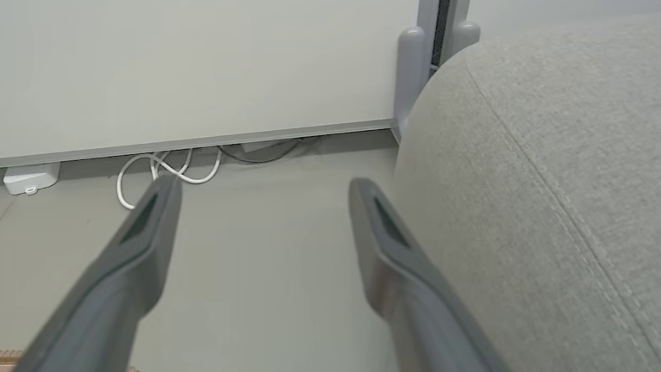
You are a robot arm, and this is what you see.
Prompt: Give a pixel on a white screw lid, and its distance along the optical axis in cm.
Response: Not in view

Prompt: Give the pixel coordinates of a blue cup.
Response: Can't see any blue cup

